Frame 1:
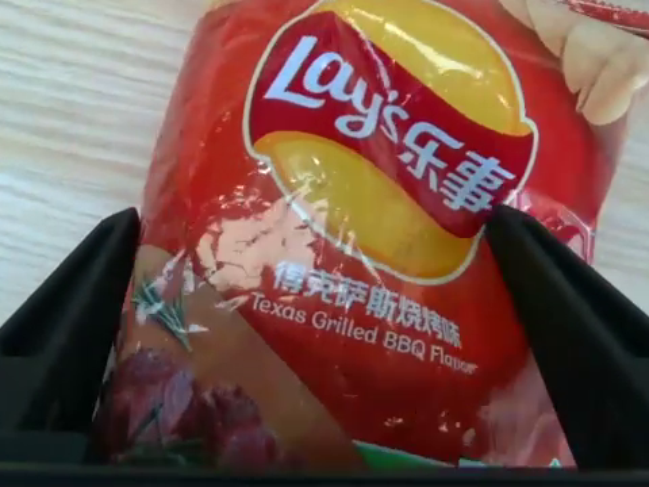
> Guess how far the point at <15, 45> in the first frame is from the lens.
about 0.157 m
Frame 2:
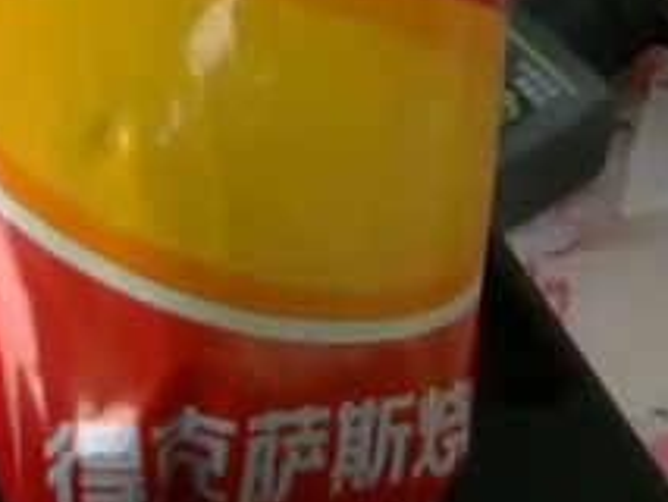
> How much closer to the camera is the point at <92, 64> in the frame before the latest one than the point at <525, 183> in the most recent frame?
0.078 m
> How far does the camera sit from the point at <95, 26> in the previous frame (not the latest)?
about 0.165 m
